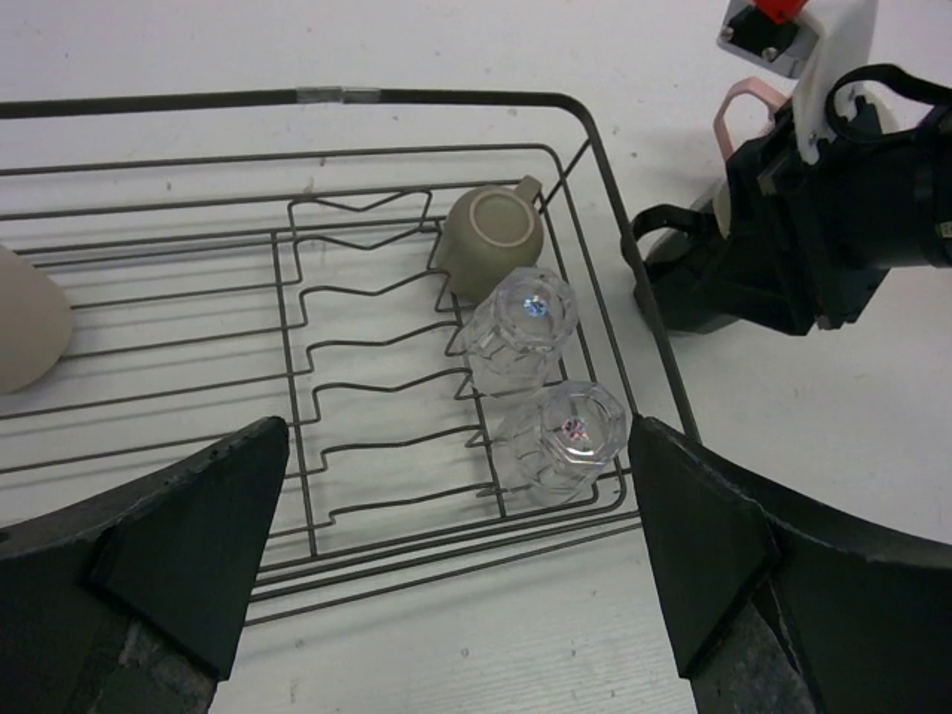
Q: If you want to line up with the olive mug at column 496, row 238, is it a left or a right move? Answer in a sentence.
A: From the hand's current position, the olive mug at column 496, row 238 is to the right.
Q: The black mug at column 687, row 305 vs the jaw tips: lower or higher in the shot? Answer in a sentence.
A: In the shot, the black mug at column 687, row 305 appears higher than the jaw tips.
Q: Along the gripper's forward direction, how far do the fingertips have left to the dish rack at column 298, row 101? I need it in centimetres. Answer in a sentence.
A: Along the gripper's pointing direction, the dish rack at column 298, row 101 lies ahead of the fingertips by 23.1 cm.
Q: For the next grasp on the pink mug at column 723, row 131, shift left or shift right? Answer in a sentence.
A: To grasp the pink mug at column 723, row 131, the jaws have to slide right.
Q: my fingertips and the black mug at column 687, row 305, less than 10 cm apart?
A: No.
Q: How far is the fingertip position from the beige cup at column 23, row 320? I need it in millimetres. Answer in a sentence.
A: The beige cup at column 23, row 320 is located 268 mm from the end effector's fingertips.
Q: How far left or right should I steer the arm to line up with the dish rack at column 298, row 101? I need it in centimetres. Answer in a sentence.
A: The lateral move that lines the hand up with the dish rack at column 298, row 101 is 9.1 cm to the left.
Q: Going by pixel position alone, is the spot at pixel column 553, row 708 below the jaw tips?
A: Yes.
